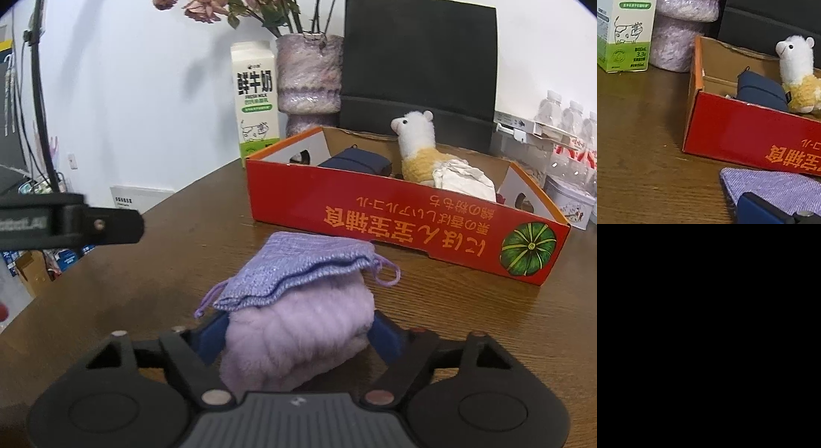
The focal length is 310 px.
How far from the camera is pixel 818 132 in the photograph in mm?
308

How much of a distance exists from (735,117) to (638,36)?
235mm

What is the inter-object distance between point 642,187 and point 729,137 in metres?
0.100

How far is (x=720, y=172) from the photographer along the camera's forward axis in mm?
307

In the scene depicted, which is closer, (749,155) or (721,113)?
(721,113)

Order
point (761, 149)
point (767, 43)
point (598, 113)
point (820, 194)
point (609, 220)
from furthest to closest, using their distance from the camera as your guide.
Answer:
point (767, 43) > point (598, 113) > point (761, 149) > point (820, 194) > point (609, 220)

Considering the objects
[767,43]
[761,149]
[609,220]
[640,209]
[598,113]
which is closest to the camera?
[609,220]

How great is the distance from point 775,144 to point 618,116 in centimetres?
17.9

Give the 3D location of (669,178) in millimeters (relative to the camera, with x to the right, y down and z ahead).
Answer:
(-35, 61, 282)

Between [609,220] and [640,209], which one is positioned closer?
[609,220]

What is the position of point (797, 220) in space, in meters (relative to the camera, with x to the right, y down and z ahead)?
(0.033, 0.038, 0.105)

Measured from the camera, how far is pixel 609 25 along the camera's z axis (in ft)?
1.375

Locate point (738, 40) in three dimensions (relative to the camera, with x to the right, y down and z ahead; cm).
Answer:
(5.1, -11.6, 50.3)

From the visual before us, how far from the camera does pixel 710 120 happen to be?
11.84 inches

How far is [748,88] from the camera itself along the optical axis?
1.234ft

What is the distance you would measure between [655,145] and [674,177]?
0.164ft

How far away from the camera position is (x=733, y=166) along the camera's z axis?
32.3cm

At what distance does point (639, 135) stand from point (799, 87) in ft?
0.833

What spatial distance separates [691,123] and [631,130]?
0.250ft

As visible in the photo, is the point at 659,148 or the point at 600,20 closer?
the point at 659,148

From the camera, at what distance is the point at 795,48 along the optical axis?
1.526 feet

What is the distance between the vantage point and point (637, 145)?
31.3 centimetres

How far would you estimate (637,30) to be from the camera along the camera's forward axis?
449 mm
